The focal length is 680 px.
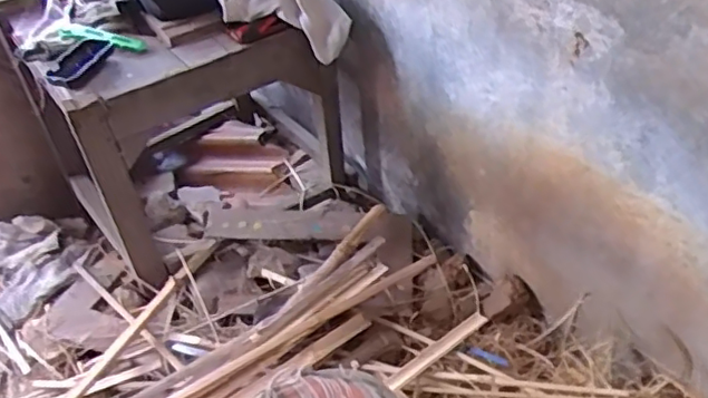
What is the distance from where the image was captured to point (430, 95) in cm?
106.9

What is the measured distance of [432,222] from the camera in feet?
4.121

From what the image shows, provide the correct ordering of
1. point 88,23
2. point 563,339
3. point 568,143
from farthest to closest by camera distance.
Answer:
point 88,23
point 563,339
point 568,143

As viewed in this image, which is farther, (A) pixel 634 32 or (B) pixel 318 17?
(B) pixel 318 17

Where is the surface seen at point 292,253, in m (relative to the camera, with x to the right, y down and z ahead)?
(-0.112, 0.101, 1.278)

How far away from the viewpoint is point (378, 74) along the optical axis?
1.251 meters

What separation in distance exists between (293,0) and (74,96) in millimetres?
350

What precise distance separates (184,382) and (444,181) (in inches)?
20.48

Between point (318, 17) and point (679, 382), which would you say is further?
point (318, 17)

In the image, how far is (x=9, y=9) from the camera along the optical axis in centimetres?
120.3

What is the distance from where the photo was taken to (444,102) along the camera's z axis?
105.1 centimetres

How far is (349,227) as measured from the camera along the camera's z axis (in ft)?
4.144

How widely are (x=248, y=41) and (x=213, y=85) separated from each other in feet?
0.311

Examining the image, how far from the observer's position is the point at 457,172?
43.95 inches

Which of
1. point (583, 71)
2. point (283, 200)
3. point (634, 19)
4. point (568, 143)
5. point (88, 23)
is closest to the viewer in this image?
point (634, 19)

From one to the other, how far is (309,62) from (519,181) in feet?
1.225

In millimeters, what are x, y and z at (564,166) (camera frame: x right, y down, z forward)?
(286, -44, 898)

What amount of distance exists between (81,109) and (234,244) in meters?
0.402

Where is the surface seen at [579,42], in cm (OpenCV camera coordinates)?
(26.4, -18.3, 77.0)

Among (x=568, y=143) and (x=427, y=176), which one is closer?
(x=568, y=143)

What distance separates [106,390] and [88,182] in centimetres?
40.3

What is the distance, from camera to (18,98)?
4.377 ft

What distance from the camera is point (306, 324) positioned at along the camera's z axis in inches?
42.16
